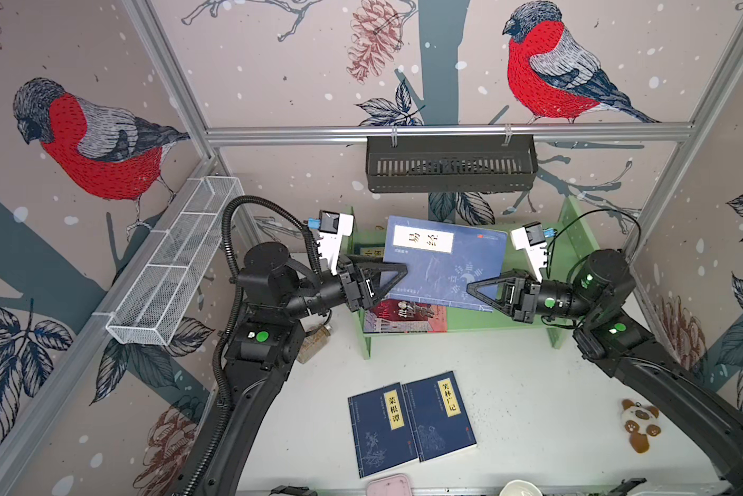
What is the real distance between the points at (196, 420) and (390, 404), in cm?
47.7
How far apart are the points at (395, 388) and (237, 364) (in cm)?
49.4
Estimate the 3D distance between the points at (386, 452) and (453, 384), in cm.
21.6
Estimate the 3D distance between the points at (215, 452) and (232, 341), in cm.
14.5
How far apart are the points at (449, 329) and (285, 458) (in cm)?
46.3
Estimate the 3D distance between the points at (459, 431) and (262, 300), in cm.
55.1
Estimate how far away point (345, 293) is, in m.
0.547
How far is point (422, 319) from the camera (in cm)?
91.5
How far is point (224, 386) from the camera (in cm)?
45.0
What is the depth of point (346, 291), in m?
0.547
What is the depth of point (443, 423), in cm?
87.2
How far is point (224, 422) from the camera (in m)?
0.429
